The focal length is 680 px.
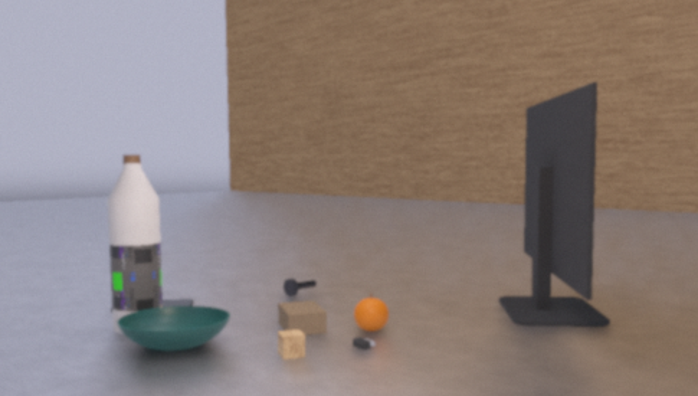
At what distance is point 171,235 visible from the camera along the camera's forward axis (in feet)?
8.90

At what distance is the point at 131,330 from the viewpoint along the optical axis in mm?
1026

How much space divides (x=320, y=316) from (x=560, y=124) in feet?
1.78

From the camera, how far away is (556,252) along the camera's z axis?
1.25 meters

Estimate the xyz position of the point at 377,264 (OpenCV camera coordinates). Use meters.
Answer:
(0.081, 0.189, 1.931)

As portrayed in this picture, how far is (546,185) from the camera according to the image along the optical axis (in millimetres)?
1276

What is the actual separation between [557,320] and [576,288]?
124 mm

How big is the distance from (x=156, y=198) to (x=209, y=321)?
23.7 cm

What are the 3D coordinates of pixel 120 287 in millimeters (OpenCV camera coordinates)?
(-397, 155, 1166)

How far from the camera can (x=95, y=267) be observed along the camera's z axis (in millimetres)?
1915

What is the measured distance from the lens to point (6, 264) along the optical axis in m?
1.98

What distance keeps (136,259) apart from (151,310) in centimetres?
9.2

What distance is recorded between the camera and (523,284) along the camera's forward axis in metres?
1.61

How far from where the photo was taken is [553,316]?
1245 millimetres

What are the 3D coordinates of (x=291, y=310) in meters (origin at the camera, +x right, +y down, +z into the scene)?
(-0.101, 0.196, 1.177)

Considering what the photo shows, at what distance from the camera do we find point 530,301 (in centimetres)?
137.0
